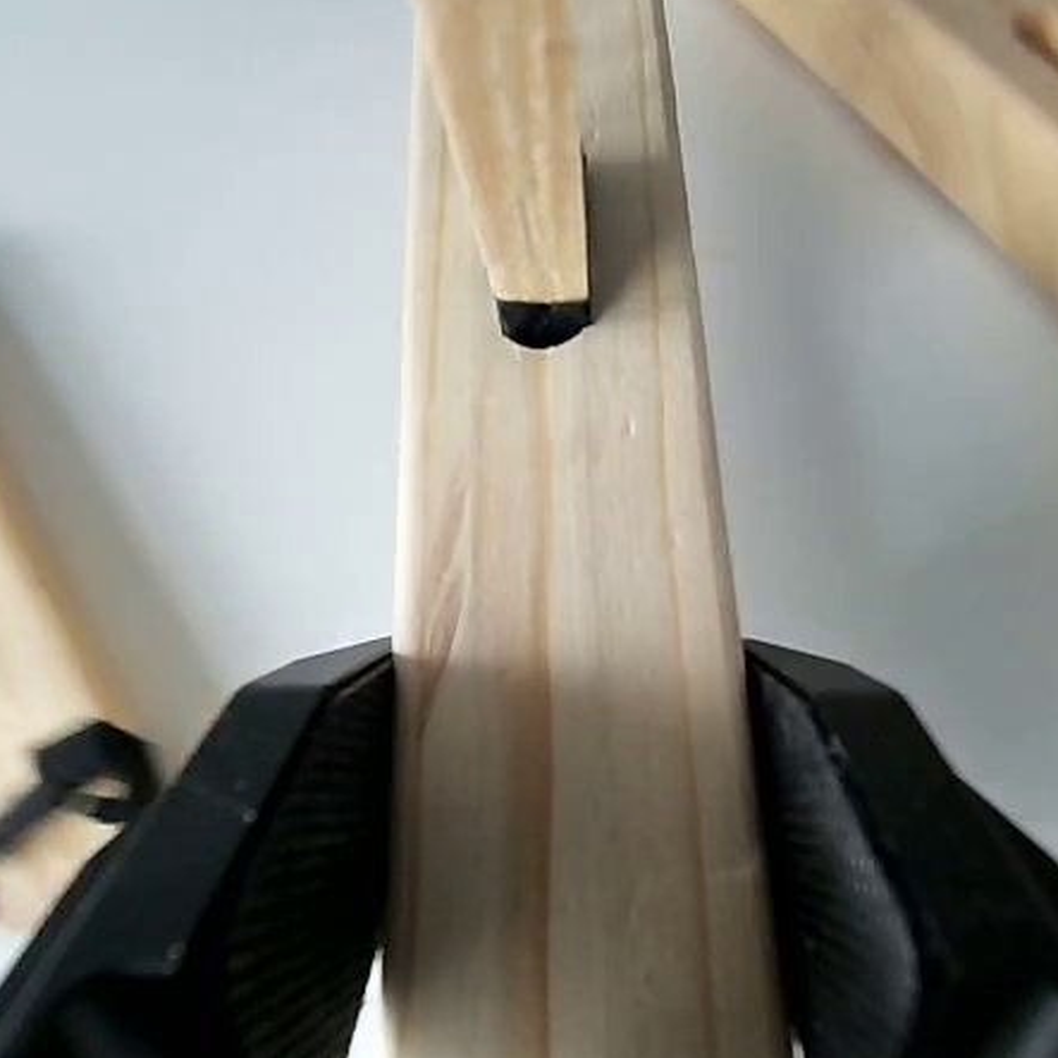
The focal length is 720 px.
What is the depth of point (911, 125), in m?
0.15
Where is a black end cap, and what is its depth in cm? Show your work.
Position in the image: (536, 325)
Endpoints: (502, 325), (586, 325)
Span in pixels = 586 - 502 = 84 px
Real span ~ 1.1 cm
Depth = focal length * real span / span in pixels = 720 * 1.1 / 84 = 9.4 cm
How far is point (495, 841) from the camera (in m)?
0.08
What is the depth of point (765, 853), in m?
0.07
